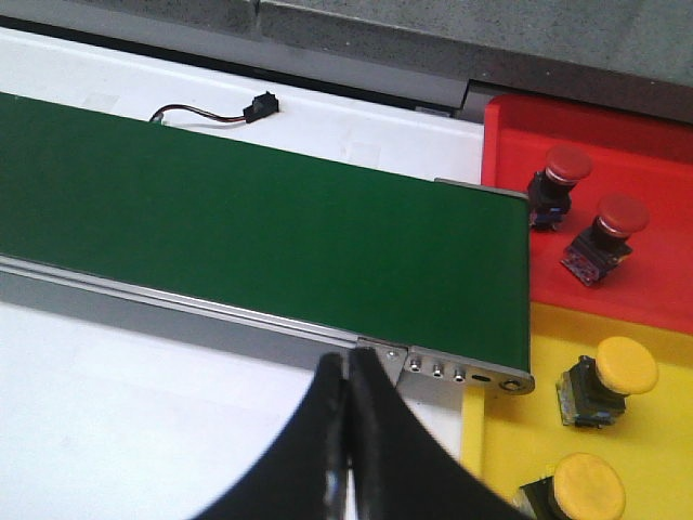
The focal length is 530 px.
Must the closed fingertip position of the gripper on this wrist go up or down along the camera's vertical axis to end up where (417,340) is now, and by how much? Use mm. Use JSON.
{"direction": "down", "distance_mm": 28}

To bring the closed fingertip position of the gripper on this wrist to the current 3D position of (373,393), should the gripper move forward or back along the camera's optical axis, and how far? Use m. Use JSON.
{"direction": "back", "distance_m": 0.025}

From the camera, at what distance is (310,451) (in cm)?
7.5

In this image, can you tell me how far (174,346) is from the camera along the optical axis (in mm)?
402

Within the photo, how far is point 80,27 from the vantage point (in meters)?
0.602

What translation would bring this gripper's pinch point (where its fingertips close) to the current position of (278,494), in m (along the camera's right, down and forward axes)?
(-0.011, -0.002, -0.052)

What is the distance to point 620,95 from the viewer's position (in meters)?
0.510

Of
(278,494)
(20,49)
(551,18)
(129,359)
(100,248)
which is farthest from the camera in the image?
(20,49)

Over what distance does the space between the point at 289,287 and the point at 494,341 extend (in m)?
0.138

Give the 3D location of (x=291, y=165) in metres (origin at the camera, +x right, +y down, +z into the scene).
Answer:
(-0.041, -0.065, 0.423)

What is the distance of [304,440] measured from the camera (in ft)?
0.257

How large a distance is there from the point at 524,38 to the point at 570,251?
0.693 feet

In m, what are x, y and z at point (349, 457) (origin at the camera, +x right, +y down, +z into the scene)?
(0.001, 0.036, 0.091)

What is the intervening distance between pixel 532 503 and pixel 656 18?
0.499m

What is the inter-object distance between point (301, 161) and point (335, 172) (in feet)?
0.094

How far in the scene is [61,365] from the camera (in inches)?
15.24

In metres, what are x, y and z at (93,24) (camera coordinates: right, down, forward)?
(-0.275, -0.246, 0.593)

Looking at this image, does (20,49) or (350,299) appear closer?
(350,299)

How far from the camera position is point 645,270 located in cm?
47.1

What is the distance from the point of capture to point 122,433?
36.1cm

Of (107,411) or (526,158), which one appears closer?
(107,411)

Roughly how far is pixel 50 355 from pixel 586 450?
1.272ft

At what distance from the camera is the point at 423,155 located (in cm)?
54.1

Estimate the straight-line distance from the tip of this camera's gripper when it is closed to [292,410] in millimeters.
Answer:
278

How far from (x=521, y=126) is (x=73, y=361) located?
471mm

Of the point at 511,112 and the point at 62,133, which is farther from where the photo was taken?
the point at 511,112

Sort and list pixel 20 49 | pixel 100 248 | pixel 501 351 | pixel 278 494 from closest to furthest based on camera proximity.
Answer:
1. pixel 278 494
2. pixel 501 351
3. pixel 100 248
4. pixel 20 49
